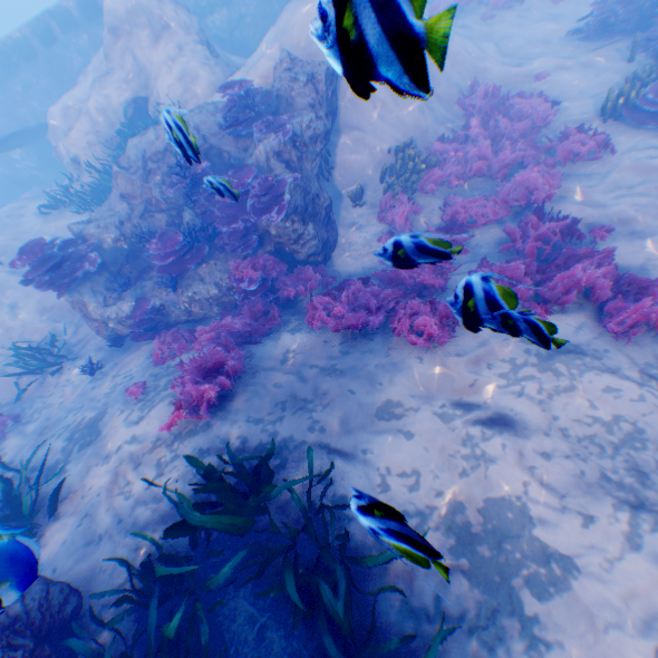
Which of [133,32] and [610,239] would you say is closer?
[610,239]

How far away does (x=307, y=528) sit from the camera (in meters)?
4.10

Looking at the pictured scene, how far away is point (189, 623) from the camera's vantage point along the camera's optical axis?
3.67m

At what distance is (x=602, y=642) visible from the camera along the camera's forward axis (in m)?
3.38

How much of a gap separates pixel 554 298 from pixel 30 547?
7357 mm

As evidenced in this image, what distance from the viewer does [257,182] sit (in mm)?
7965

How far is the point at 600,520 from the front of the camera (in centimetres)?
393

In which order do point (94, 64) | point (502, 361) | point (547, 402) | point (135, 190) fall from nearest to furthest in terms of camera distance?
point (547, 402) < point (502, 361) < point (135, 190) < point (94, 64)

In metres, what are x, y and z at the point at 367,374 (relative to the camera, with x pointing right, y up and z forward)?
(0.62, -0.74, 5.79)

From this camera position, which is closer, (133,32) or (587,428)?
(587,428)

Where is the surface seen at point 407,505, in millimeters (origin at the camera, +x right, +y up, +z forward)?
(961, -2177, 4352)

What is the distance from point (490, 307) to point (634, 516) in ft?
11.8

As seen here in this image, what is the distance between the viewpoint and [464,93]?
11.3 metres

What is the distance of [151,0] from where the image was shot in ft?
40.8

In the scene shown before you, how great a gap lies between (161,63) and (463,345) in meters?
14.1

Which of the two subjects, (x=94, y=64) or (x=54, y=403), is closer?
(x=54, y=403)

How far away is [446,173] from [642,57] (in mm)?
7196

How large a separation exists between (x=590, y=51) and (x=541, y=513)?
578 inches

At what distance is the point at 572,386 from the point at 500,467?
1.58 metres

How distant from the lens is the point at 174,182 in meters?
8.50

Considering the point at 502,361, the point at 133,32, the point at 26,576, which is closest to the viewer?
the point at 26,576

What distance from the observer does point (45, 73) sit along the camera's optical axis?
17997 mm

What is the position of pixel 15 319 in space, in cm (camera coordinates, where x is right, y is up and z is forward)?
(-947, 28, 1052)
